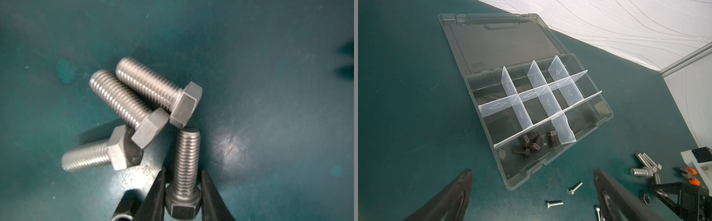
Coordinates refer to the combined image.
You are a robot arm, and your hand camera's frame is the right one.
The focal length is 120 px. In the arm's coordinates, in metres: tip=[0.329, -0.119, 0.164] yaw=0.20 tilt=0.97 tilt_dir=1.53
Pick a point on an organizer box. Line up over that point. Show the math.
Organizer box: at (607, 114)
Where the gripper would land: (508, 176)
Gap right in the image ≈ 0.241 m
Gap up in the image ≈ 0.128 m
Image right, in the arm's axes = (cos(yaw), sin(yaw)) = (cos(0.20), sin(0.20)) = (0.980, 0.199)
Image up, in the arm's axes = (-sin(yaw), cos(yaw)) = (-0.199, 0.980)
Move = gap right × image right + gap up × image up = 0.241 × (0.980, 0.199) + 0.128 × (-0.199, 0.980) = (0.211, 0.173) m
Target = tip + move = (0.329, -0.119) + (0.211, 0.173) = (0.540, 0.054) m
Length of the move = √(0.211² + 0.173²) = 0.273 m
Lined up to begin with (within 0.02 m)? 0.273 ≥ 0.02, so no
